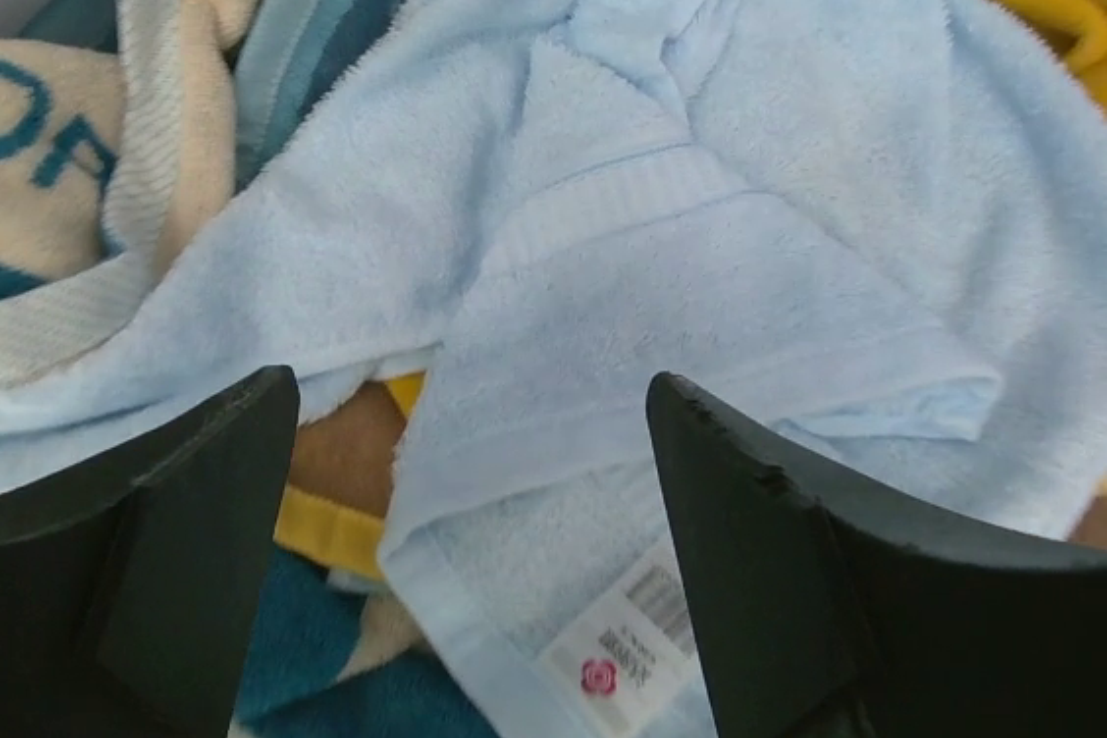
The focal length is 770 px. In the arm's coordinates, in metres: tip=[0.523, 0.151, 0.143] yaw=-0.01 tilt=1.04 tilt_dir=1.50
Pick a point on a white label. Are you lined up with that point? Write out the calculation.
White label: pixel (625, 658)
Spot straight below the gripper: (453, 405)
Offset right in the image ≈ 0.044 m
Offset up in the image ≈ -0.063 m
Image right, in the arm's axes = (cos(yaw), sin(yaw)) = (cos(-0.01), sin(-0.01)) = (1.000, -0.010)
Image up, in the arm's axes = (-sin(yaw), cos(yaw)) = (0.010, 1.000)
Move = offset right × image right + offset up × image up = 0.044 × (1.000, -0.010) + (-0.063) × (0.010, 1.000) = (0.043, -0.063) m
Goal = tip + move = (0.523, 0.151) + (0.043, -0.063) = (0.566, 0.088) m
Length of the move = √(0.043² + (-0.063)²) = 0.076 m
Lined up (within 0.02 m)? 0.076 ≥ 0.02, so no
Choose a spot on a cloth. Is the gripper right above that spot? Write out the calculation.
Cloth: pixel (1060, 4)
Spot straight below the gripper: (453, 405)
Offset right in the image ≈ 0.190 m
Offset up in the image ≈ 0.129 m
Image right, in the arm's axes = (cos(yaw), sin(yaw)) = (cos(-0.01), sin(-0.01)) = (1.000, -0.010)
Image up, in the arm's axes = (-sin(yaw), cos(yaw)) = (0.010, 1.000)
Move = offset right × image right + offset up × image up = 0.190 × (1.000, -0.010) + 0.129 × (0.010, 1.000) = (0.191, 0.127) m
Goal = tip + move = (0.523, 0.151) + (0.191, 0.127) = (0.714, 0.278) m
Length of the move = √(0.191² + 0.127²) = 0.229 m
Lined up (within 0.02 m)? 0.229 ≥ 0.02, so no
